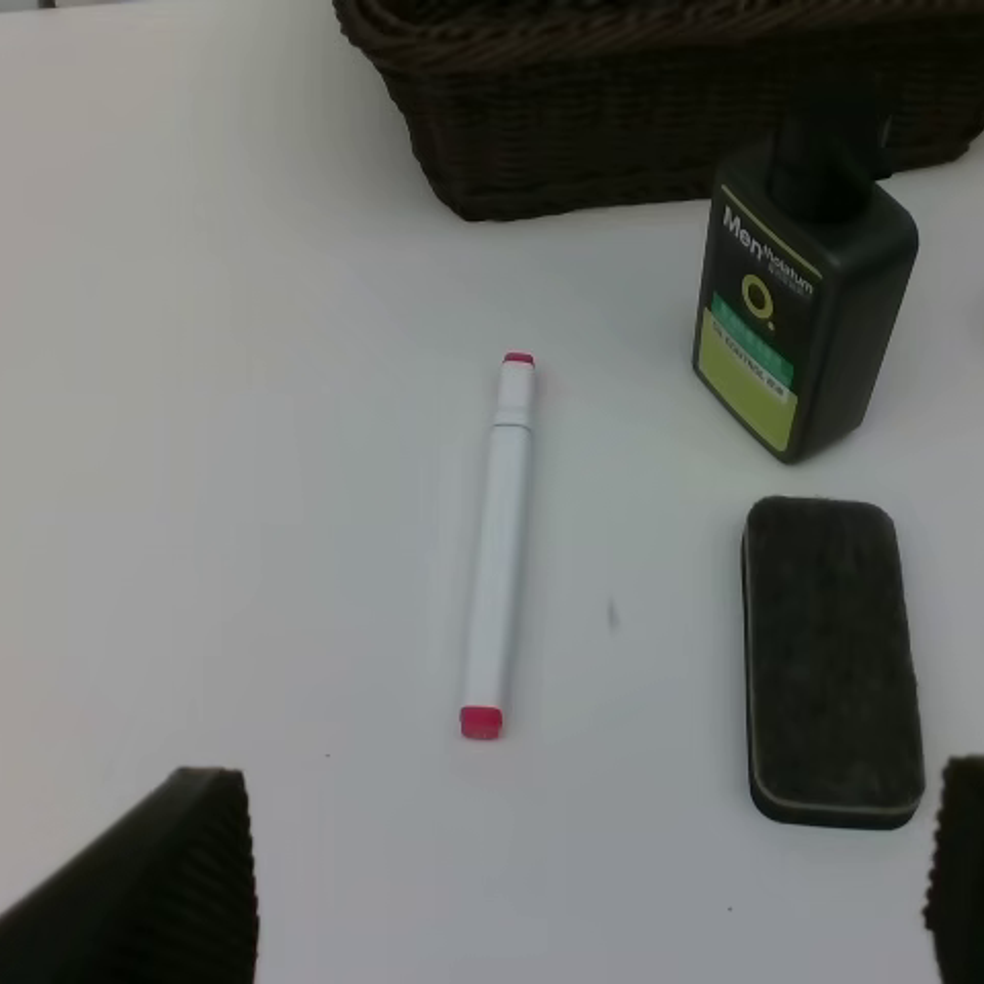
The lateral move that lines the hand up with the white marker located at (x=495, y=544) is 2.3 cm to the left.
The camera sees the black eraser located at (x=831, y=659) at a depth of 38.3 cm.
Relative to my fingers, the black eraser located at (x=831, y=659) is on my right.
